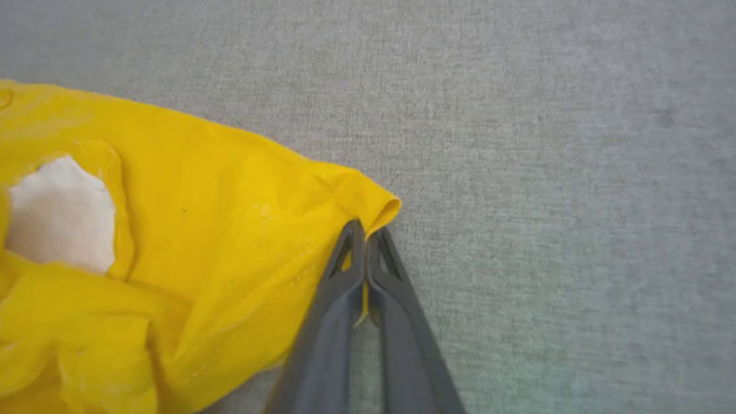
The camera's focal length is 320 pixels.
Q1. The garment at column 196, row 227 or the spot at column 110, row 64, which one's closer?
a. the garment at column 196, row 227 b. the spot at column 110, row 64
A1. a.

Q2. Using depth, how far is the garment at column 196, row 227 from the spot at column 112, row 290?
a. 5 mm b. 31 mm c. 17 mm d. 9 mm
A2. b.

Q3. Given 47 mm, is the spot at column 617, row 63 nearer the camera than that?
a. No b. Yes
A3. a.

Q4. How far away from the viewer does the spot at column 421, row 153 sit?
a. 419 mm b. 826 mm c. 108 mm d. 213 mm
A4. c.

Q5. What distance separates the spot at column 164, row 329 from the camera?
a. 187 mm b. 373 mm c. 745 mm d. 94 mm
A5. d.

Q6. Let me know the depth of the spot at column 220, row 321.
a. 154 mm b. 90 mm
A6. b.

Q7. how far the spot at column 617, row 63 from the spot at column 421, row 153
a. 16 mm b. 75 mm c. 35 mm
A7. b.

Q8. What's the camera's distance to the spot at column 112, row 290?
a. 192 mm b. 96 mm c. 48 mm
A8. b.

